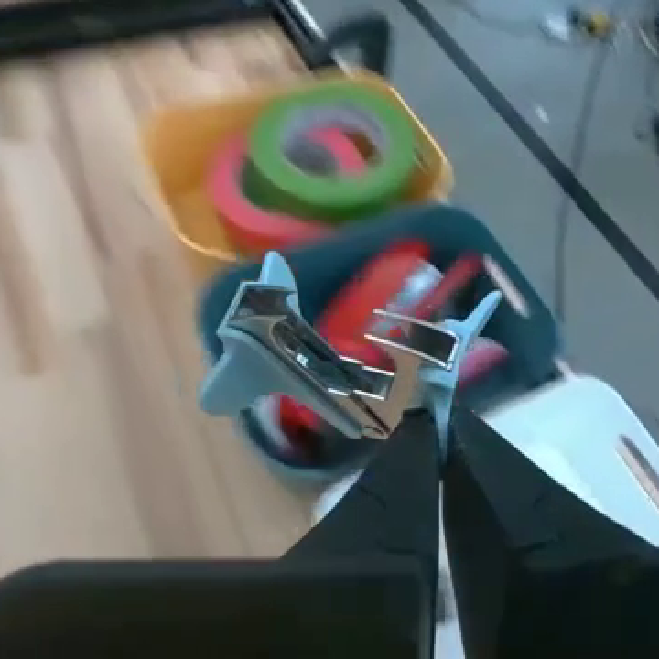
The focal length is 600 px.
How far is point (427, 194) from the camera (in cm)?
43.2
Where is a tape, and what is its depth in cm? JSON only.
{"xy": [343, 107], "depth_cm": 45.4}
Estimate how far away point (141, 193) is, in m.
0.488
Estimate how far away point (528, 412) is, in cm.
35.1
